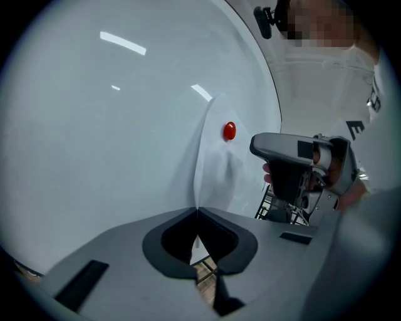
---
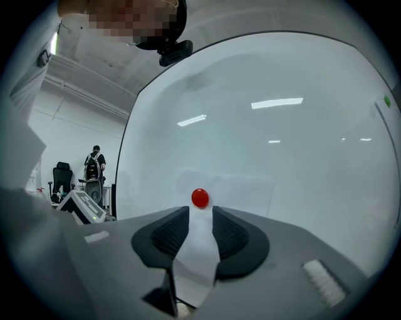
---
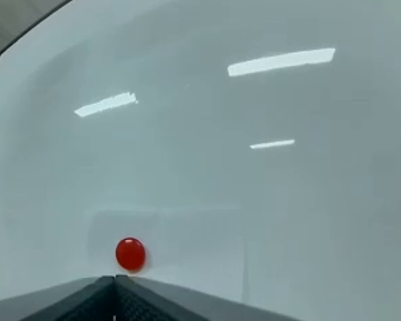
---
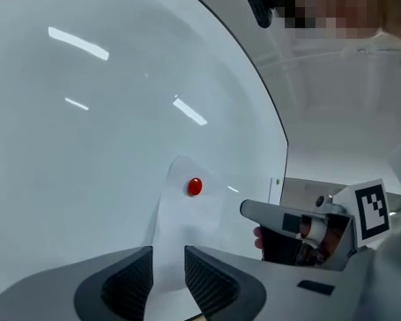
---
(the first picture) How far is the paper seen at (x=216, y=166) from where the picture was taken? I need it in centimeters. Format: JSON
{"value_cm": 14.3}
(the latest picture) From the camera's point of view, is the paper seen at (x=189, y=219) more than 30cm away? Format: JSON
{"value": false}
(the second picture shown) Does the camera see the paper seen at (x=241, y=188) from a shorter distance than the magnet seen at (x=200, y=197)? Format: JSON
{"value": true}
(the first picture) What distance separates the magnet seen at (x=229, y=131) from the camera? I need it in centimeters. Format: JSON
{"value_cm": 13.6}
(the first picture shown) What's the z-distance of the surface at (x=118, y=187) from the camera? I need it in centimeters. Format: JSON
{"value_cm": 6.7}
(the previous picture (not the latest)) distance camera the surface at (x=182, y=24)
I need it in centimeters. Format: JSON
{"value_cm": 23.6}
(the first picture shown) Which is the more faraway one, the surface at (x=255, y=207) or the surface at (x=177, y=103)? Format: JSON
{"value": "surface at (x=255, y=207)"}
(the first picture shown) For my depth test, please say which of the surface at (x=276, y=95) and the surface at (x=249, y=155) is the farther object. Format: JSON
{"value": "surface at (x=276, y=95)"}
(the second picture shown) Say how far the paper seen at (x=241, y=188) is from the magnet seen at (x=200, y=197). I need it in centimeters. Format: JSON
{"value_cm": 6.3}
